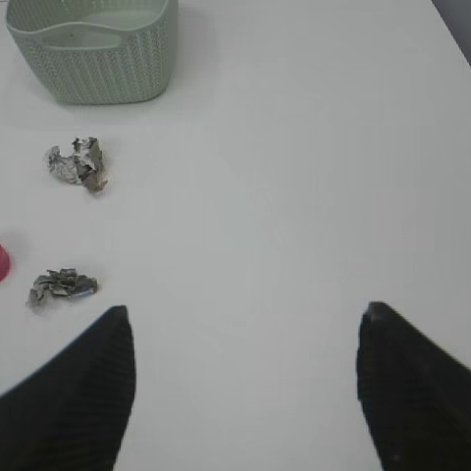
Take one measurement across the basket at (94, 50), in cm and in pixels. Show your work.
Real size ≈ 14.4 cm
Edges: (21, 52), (175, 52)
Size in pixels = 175 - 21 = 154 px
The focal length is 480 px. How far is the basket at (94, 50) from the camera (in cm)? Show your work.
Depth = focal length · real size / size in pixels = 480 · 14.4 / 154 = 44.9 cm
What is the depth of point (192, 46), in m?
0.572
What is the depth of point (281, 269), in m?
0.388
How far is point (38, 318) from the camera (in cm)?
36.4
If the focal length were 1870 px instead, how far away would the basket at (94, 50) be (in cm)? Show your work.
Depth = focal length · real size / size in pixels = 1870 · 14.4 / 154 = 174.9 cm
